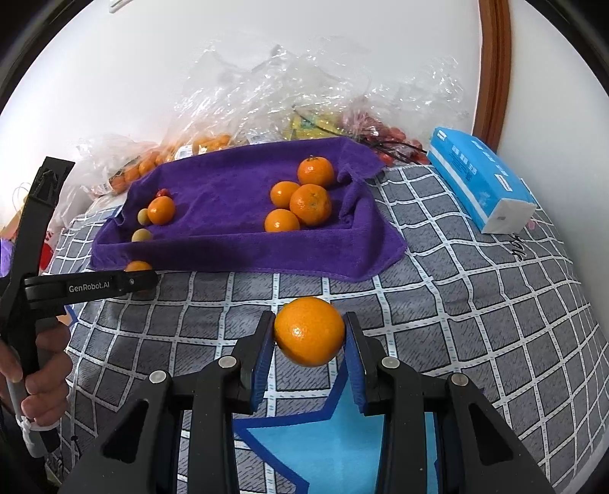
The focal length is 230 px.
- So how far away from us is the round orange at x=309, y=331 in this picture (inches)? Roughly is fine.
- 4 in
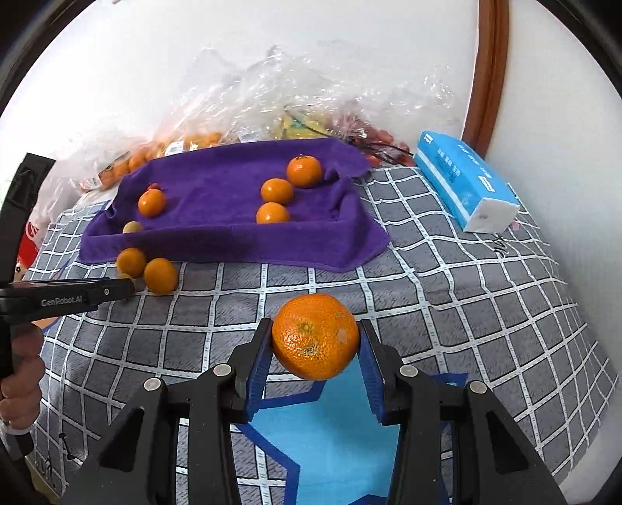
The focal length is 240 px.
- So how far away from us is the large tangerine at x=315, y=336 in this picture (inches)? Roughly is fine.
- 4 in
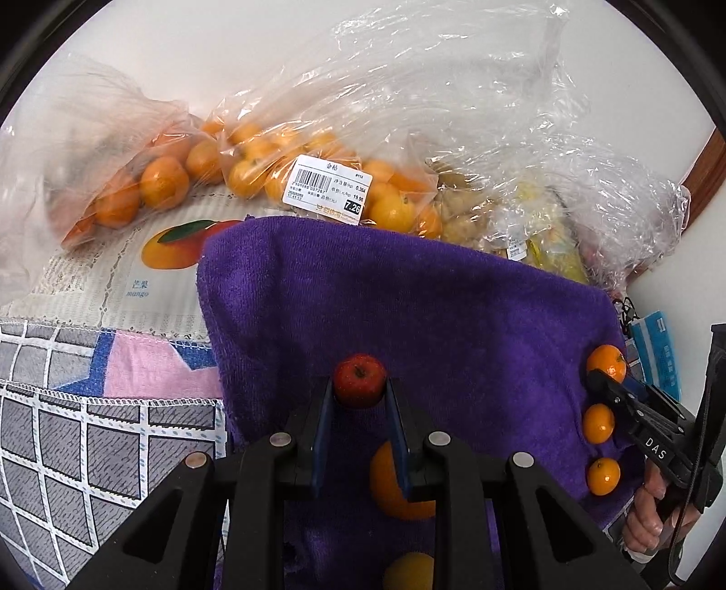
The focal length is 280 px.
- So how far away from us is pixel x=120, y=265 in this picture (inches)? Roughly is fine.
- 5 in
